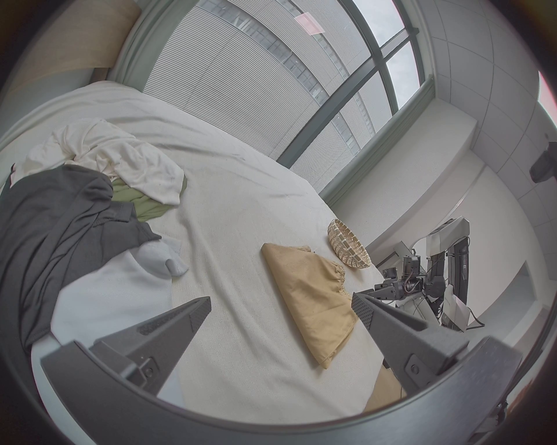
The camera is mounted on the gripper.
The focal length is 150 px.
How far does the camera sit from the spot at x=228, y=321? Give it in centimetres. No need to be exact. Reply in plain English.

Measured from the camera, the spot at x=228, y=321 is 18 cm away.

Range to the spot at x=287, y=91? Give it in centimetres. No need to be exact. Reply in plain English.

The estimated depth of the spot at x=287, y=91 from the camera is 101 cm.

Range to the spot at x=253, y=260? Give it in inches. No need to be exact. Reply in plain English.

The distance between the lens and the spot at x=253, y=260 is 12 in.

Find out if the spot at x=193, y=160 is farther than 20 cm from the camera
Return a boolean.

True

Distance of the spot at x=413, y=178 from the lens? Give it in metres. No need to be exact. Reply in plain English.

Looking through the camera, the spot at x=413, y=178 is about 1.47 m away.

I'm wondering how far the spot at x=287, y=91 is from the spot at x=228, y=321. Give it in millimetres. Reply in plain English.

distance from the spot at x=228, y=321 to the spot at x=287, y=91 is roughly 1498 mm

